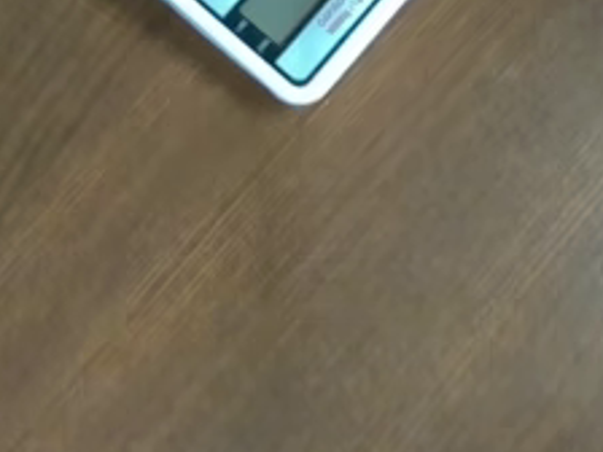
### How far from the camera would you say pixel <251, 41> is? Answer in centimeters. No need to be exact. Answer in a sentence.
The camera is separated from pixel <251, 41> by 31 cm.

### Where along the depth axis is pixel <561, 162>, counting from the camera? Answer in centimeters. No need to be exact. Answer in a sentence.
The camera is separated from pixel <561, 162> by 33 cm.

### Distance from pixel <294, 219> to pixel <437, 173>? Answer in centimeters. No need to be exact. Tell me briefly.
Straight-line distance, pixel <437, 173> to pixel <294, 219>: 6 cm.

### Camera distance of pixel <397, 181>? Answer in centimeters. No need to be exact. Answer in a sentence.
Looking through the camera, pixel <397, 181> is about 33 cm away.

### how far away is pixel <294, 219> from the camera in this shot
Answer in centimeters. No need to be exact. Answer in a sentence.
Along the camera's viewing axis, pixel <294, 219> is 33 cm out.

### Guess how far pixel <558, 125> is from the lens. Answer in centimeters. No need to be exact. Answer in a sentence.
The camera is separated from pixel <558, 125> by 33 cm.

